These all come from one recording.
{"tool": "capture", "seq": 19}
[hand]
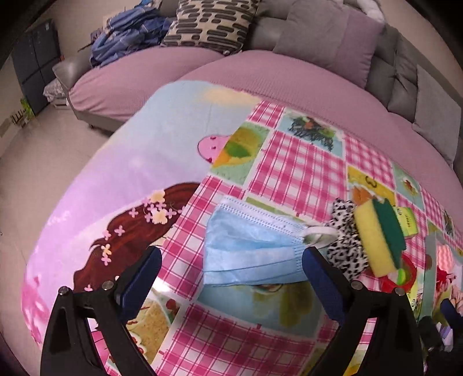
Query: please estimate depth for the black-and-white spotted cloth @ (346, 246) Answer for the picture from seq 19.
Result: Approx. 4.9 inches.
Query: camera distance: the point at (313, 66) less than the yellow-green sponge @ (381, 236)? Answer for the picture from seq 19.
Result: No.
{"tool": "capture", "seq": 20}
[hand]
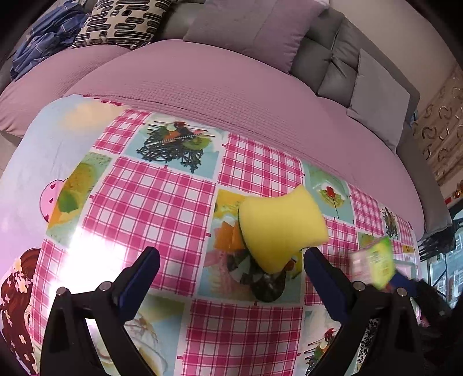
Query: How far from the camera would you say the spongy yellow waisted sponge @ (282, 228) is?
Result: Approx. 6.2 inches.
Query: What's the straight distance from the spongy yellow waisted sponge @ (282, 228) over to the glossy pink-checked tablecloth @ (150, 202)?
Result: Approx. 5.1 inches.
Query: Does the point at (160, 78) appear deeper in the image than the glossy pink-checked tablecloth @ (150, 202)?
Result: Yes.
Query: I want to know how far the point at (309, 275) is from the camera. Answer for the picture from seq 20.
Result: Approx. 3.9 inches.
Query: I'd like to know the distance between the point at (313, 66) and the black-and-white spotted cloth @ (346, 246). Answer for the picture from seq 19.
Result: Approx. 27.9 inches.
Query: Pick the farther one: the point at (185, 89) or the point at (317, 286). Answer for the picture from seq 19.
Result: The point at (185, 89).
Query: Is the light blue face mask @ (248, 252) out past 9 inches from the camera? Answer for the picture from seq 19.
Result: No.
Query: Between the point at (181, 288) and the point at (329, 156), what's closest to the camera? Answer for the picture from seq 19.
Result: The point at (181, 288).
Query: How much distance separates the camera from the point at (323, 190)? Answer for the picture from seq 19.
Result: Approx. 7.8 inches.
